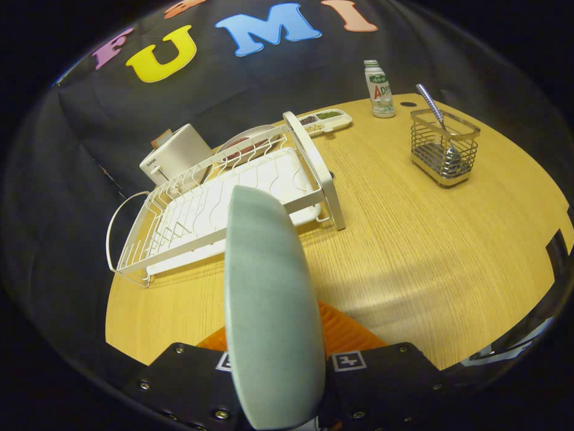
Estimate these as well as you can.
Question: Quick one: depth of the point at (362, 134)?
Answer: The estimated depth of the point at (362, 134) from the camera is 40.5 centimetres.

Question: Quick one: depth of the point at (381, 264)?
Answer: The estimated depth of the point at (381, 264) from the camera is 19.1 centimetres.

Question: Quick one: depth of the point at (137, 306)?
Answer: The estimated depth of the point at (137, 306) from the camera is 30.1 centimetres.

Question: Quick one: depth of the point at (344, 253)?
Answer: The estimated depth of the point at (344, 253) from the camera is 22.2 centimetres.

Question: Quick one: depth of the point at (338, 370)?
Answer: The estimated depth of the point at (338, 370) from the camera is 5.4 centimetres.

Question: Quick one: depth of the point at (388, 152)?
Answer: The estimated depth of the point at (388, 152) from the camera is 33.0 centimetres.

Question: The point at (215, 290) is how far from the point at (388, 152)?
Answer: The direct distance between the point at (388, 152) and the point at (215, 290) works out to 40.3 centimetres.

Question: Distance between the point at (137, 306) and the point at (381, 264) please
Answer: The segment joining the point at (137, 306) and the point at (381, 264) has a length of 48.0 centimetres.

